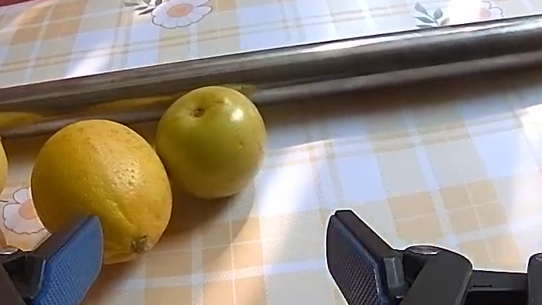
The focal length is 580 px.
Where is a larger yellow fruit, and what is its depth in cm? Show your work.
Pixel: (95, 169)
Edge pixels: (40, 151), (167, 223)
Size in pixels = √((167 - 40)² + (223 - 151)²) = 146 px
Actual size ≈ 5.8 cm
Depth = focal length × actual size / size in pixels = 580 × 5.8 / 146 = 23.0 cm
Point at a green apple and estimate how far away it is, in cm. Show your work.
Pixel: (211, 138)
Edge pixels: (173, 103), (250, 180)
Size in pixels = √((250 - 173)² + (180 - 103)²) = 109 px
Actual size ≈ 4.5 cm
Depth = focal length × actual size / size in pixels = 580 × 4.5 / 109 = 23.9 cm
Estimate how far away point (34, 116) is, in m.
0.28
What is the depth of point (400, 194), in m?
0.24
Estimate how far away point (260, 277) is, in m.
0.22
